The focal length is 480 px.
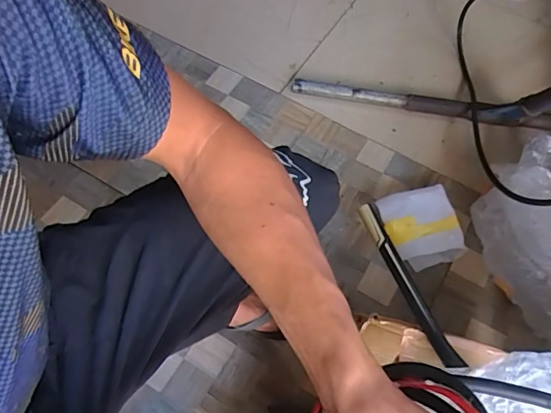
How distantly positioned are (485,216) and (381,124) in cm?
31.3

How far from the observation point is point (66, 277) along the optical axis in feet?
1.592

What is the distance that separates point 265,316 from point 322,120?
1.576ft

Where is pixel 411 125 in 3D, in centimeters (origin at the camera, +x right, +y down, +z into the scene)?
(30.5, -18.3, 108.5)

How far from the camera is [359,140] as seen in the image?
1051 mm

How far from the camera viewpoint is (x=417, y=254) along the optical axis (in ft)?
2.927

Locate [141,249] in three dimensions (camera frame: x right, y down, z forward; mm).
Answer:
(-130, 42, 464)

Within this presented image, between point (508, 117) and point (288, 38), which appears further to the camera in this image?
point (288, 38)

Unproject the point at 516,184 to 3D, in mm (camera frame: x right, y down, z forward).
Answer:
(435, -41, 870)

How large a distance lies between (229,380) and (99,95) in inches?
24.86

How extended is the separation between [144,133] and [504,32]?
1.200 metres

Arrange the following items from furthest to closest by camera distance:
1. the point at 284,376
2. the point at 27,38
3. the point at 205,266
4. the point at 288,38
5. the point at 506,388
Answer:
the point at 288,38
the point at 284,376
the point at 205,266
the point at 506,388
the point at 27,38

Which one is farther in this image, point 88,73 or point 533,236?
point 533,236

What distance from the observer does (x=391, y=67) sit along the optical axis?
3.895ft

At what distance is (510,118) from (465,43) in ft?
0.970

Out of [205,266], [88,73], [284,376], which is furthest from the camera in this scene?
[284,376]

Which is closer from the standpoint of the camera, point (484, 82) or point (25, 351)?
point (25, 351)

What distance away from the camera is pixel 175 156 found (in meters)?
0.386

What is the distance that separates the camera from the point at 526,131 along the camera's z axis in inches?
42.38

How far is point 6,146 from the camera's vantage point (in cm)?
25.9

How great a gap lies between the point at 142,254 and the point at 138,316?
61 mm

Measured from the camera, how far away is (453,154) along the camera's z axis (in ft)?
3.552

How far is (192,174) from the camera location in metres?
0.390
